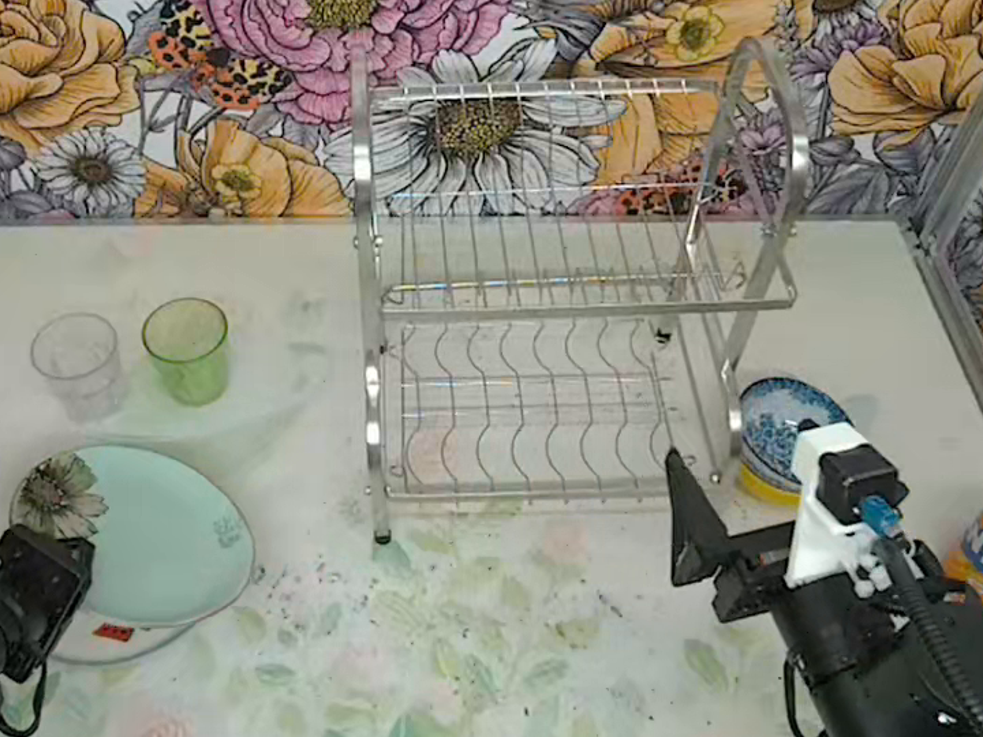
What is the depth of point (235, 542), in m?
0.89
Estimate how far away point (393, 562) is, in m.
0.96
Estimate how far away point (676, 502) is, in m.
0.65
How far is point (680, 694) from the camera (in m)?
0.89
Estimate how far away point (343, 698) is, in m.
0.88
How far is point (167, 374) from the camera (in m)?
1.03
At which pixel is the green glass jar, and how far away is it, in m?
(179, 340), 1.036 m
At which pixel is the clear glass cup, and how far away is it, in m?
(86, 371), 1.001 m
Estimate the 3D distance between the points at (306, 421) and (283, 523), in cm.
13.5
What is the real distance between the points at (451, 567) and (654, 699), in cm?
20.9
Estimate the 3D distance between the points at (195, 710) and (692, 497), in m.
0.48
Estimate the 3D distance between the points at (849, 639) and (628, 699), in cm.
35.4
